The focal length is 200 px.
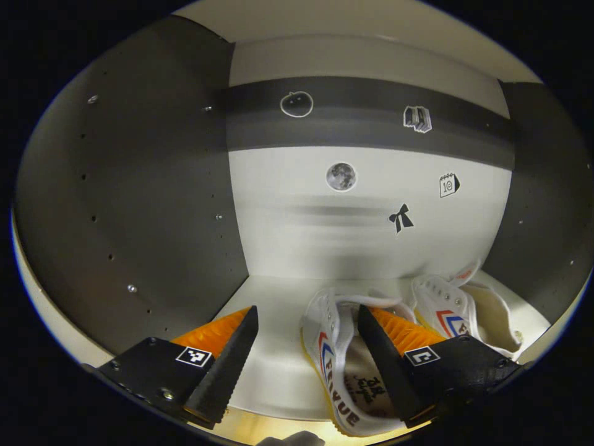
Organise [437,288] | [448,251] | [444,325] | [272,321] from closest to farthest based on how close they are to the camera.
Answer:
[444,325], [437,288], [272,321], [448,251]

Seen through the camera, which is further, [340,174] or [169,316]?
[340,174]

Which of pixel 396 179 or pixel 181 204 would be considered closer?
pixel 181 204

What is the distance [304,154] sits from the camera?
9.78 inches

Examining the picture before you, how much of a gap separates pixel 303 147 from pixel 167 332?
0.289 metres

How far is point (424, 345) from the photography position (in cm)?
6.9

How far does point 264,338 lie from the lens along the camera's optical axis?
0.192 meters

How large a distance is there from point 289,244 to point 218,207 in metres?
0.131

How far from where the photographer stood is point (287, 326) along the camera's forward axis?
21.4cm

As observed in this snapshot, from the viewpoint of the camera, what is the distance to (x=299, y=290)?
301 mm

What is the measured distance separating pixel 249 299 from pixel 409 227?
278mm

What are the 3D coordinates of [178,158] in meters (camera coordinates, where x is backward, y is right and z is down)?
(-0.161, -0.118, -0.071)

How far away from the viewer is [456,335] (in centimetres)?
10.2

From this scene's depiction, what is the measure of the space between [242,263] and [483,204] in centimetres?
44.2

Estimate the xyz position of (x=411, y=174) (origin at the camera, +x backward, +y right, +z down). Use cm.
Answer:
(-23.4, 15.7, -7.7)

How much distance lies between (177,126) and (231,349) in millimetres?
210

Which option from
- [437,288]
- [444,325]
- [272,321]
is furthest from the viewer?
[272,321]

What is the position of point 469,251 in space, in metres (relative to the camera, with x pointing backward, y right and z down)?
(-0.266, 0.327, 0.062)

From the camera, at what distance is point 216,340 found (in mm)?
90

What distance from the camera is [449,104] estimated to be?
0.554ft

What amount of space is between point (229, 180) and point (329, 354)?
271mm

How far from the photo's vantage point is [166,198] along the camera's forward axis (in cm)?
15.2
